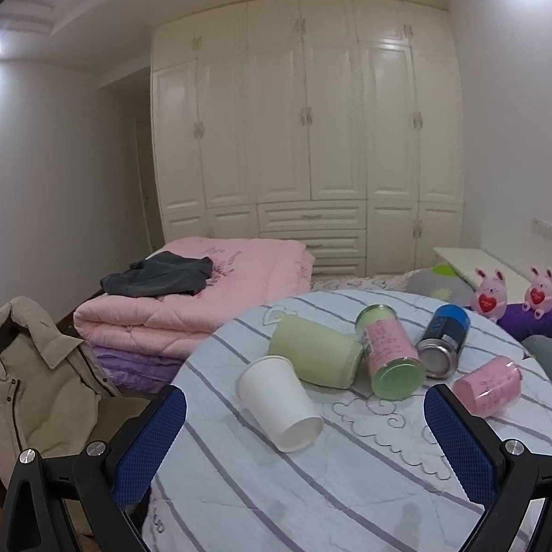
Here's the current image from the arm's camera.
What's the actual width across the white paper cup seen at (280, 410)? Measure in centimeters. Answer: Roughly 6.0 cm.
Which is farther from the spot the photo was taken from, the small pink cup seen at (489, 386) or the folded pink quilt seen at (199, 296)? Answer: The folded pink quilt.
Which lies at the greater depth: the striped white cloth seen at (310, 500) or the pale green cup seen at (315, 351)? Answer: The pale green cup.
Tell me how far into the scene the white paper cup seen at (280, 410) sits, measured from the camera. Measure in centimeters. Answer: Roughly 25.6 cm.
